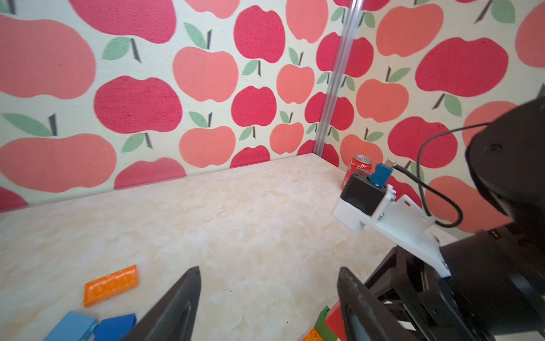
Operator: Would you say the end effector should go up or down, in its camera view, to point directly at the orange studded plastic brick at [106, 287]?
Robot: Down.
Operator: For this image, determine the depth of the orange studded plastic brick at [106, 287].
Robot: ~28.7 cm.
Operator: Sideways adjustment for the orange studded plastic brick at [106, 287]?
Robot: 24.4 cm left.
